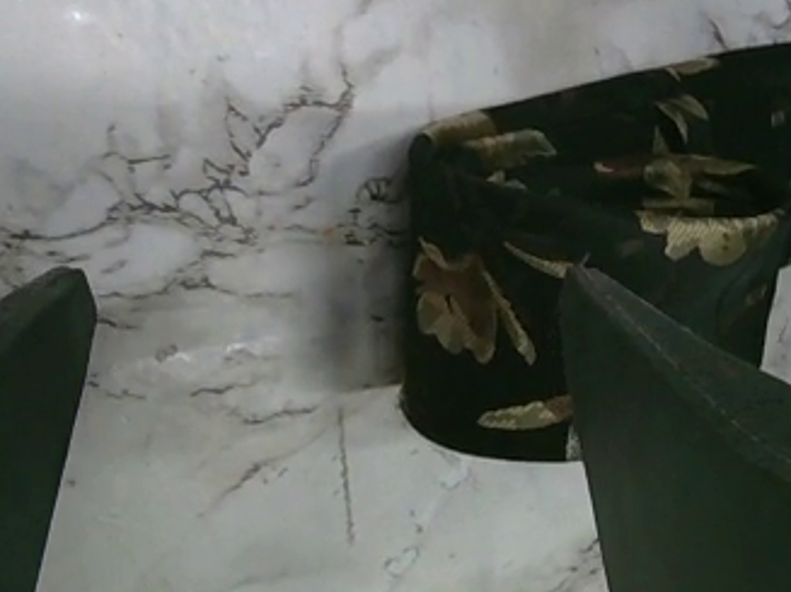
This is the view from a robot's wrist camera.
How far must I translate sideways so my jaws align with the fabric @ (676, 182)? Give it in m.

right by 0.075 m

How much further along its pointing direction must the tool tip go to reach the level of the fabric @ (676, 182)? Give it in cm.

5.1 cm

